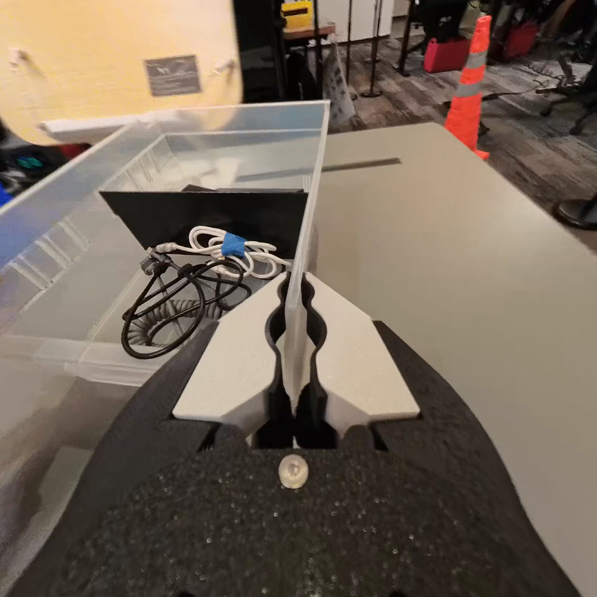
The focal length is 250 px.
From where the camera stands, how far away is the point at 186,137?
0.320 m

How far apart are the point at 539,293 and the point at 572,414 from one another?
0.123 meters

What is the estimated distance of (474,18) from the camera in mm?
3237

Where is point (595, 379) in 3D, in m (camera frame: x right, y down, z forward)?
(0.240, 0.066, 0.203)

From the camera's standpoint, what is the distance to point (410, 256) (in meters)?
0.311

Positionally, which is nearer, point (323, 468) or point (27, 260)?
point (323, 468)

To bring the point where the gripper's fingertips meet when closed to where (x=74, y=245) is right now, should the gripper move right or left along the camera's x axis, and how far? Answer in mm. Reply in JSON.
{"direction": "left", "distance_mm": 191}

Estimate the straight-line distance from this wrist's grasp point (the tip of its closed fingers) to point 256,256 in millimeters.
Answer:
97

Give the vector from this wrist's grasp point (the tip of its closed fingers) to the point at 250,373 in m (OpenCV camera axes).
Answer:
(-0.013, 0.037, -0.078)

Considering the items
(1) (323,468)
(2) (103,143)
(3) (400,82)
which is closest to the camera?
(1) (323,468)

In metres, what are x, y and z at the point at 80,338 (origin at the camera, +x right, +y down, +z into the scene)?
(-0.194, 0.036, 0.223)

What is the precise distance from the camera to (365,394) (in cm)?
6.8

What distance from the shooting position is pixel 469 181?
15.88 inches

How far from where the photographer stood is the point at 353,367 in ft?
0.251

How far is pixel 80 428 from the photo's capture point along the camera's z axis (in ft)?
0.716

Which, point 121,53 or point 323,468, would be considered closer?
point 323,468

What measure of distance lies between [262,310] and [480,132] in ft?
8.767

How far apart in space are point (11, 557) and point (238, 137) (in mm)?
421

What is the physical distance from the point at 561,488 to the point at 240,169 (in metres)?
0.429

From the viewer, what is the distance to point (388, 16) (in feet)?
14.415

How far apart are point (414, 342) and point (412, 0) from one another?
4.681 metres

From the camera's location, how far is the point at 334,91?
6.307ft

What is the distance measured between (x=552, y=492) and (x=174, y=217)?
1.180 ft

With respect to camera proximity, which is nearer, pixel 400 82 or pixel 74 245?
pixel 74 245

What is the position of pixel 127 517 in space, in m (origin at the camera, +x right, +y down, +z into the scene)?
(-0.030, 0.038, 0.044)

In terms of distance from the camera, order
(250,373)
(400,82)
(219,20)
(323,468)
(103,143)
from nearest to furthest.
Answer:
(323,468) → (250,373) → (103,143) → (219,20) → (400,82)

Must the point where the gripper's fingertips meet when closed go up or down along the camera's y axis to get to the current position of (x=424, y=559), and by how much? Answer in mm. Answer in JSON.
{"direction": "down", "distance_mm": 56}
